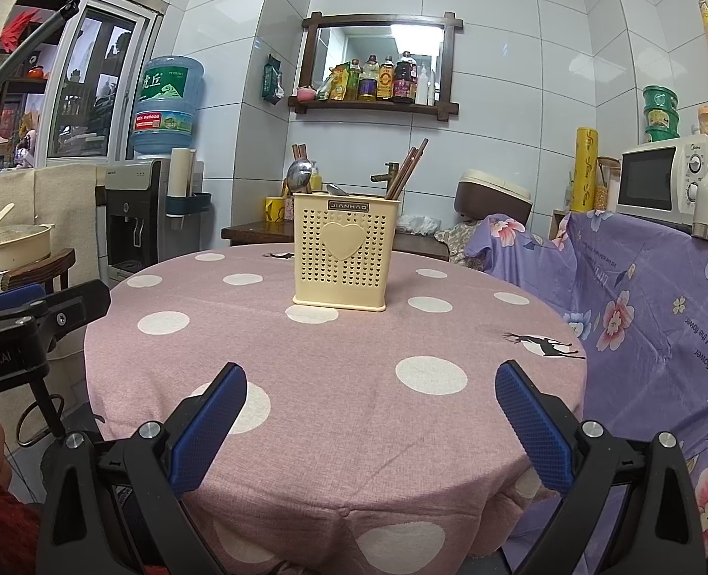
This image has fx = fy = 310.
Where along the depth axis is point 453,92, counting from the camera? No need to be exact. The estimated depth of point 453,92 from the camera is 1128 millimeters.
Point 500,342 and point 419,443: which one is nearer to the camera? In the depth comparison of point 500,342 and point 419,443, the closer one is point 419,443.
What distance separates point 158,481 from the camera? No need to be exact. The depth of point 158,481 is 50 millimeters.
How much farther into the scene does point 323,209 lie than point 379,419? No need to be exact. The difference in camera distance, point 323,209 minus point 379,419, is 170 millimeters.
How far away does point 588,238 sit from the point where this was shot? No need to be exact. From the viewpoint of this photo, point 588,238 is 820 millimeters away.
